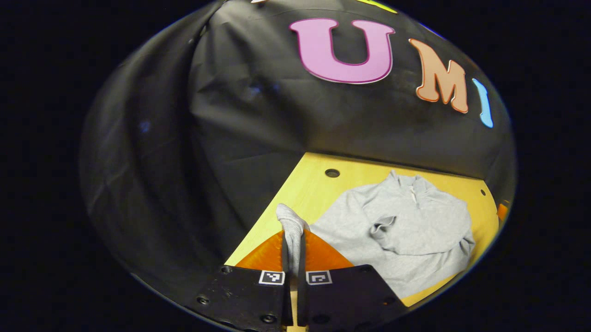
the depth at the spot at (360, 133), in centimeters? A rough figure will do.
48 centimeters

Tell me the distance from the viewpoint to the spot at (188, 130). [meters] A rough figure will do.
0.43 meters

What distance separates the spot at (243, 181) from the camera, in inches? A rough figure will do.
26 inches

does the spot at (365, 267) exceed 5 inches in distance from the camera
no

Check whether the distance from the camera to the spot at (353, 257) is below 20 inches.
yes

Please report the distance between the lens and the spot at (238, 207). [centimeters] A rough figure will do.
74 centimeters

